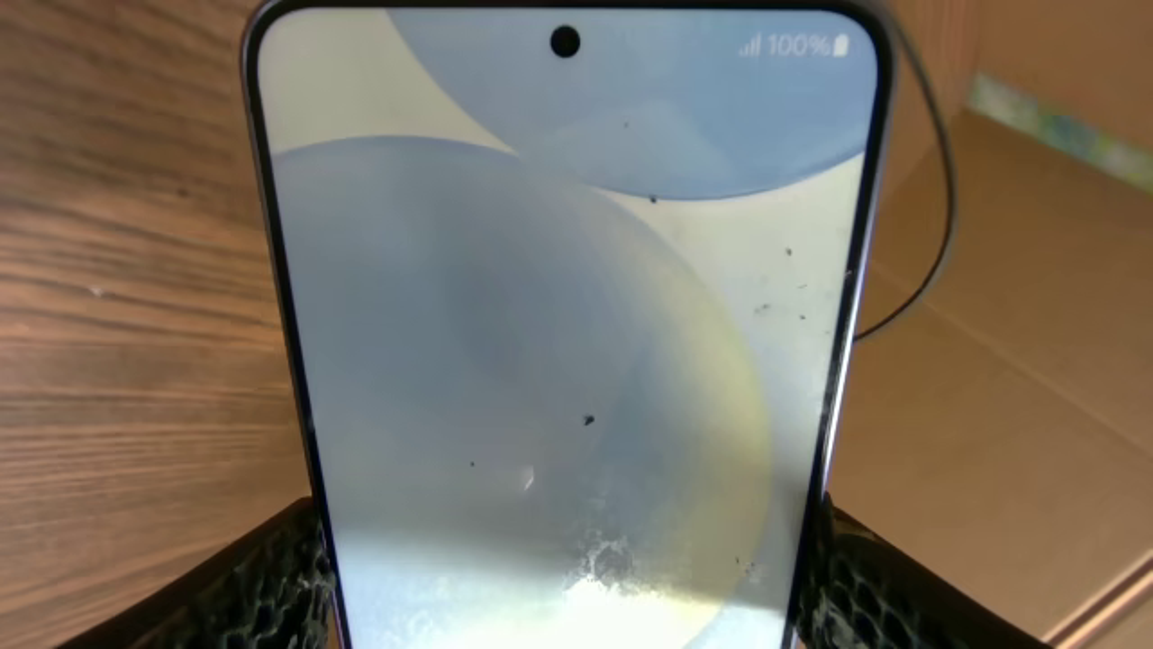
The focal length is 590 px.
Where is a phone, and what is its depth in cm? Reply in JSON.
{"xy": [570, 177], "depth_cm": 6.9}
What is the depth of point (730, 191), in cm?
6.9
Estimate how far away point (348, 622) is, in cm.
9.2
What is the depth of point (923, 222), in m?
0.699
